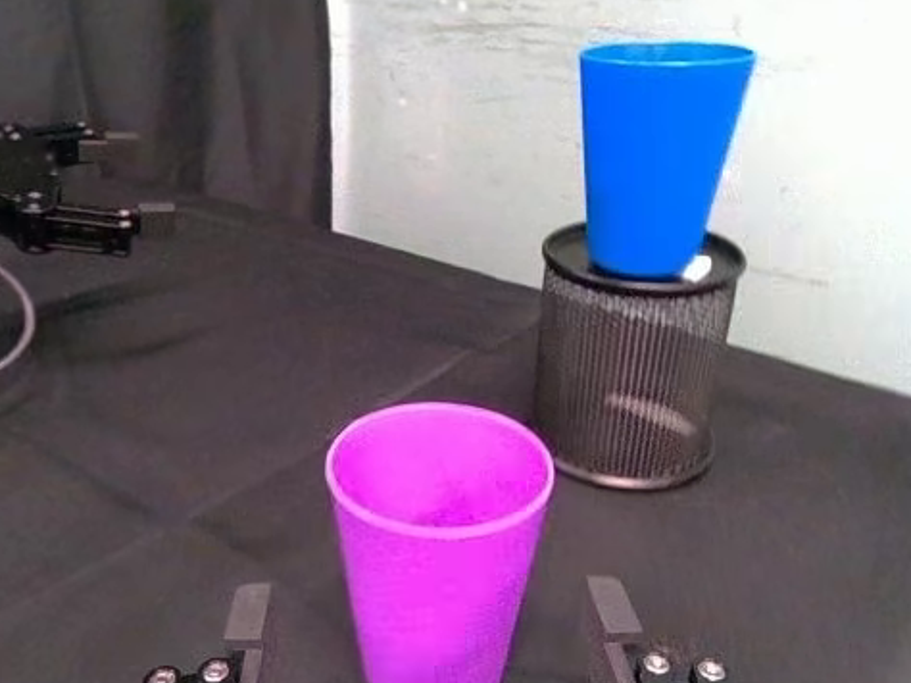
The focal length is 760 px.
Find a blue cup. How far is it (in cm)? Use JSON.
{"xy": [662, 102], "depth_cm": 26.1}
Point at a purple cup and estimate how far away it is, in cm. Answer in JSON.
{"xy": [439, 483], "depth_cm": 24.3}
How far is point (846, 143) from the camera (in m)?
0.646
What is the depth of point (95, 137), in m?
0.435
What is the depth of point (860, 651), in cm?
25.3
